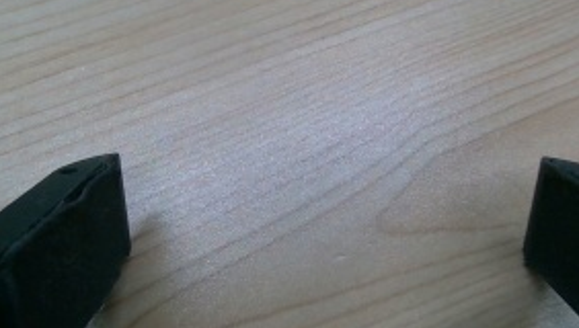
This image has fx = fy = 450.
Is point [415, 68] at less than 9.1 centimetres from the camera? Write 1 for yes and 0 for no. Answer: 0
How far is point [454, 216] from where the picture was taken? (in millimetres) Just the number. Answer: 103
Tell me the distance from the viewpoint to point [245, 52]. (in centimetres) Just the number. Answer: 12.3
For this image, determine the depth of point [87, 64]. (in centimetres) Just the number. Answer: 12.0
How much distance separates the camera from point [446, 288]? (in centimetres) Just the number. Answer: 9.6
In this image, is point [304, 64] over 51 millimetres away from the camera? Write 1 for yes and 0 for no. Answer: 1
